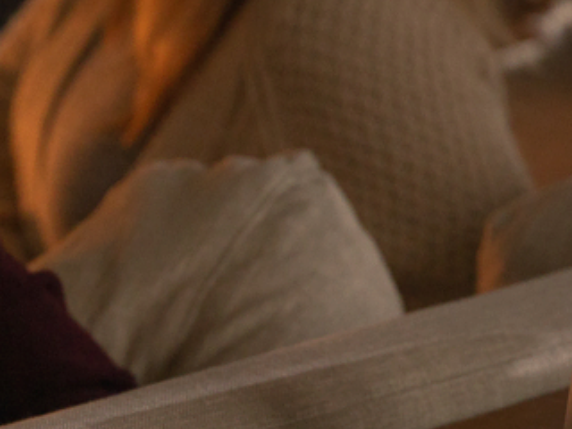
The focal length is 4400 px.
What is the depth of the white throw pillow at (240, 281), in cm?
220.5
